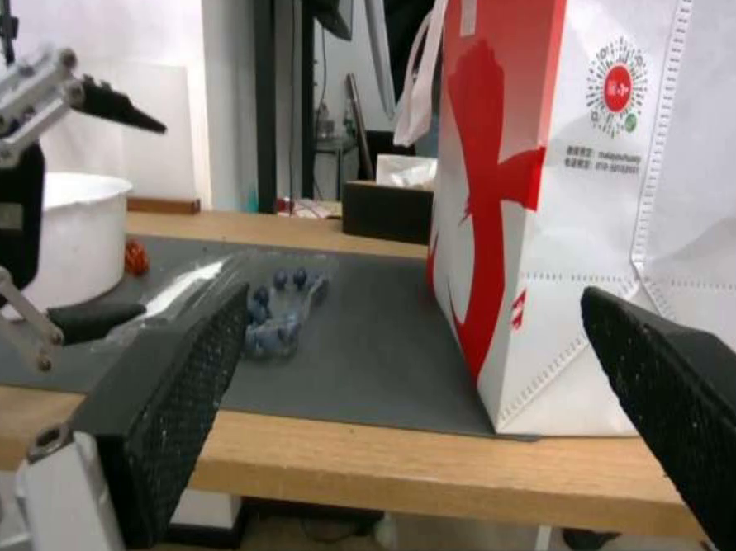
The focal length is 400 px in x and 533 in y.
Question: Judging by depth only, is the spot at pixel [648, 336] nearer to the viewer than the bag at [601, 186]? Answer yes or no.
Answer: Yes

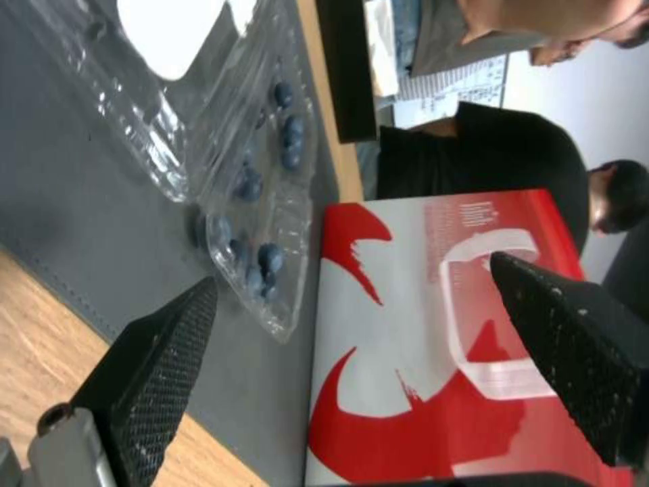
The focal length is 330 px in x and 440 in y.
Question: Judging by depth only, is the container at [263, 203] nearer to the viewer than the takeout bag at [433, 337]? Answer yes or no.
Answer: Yes

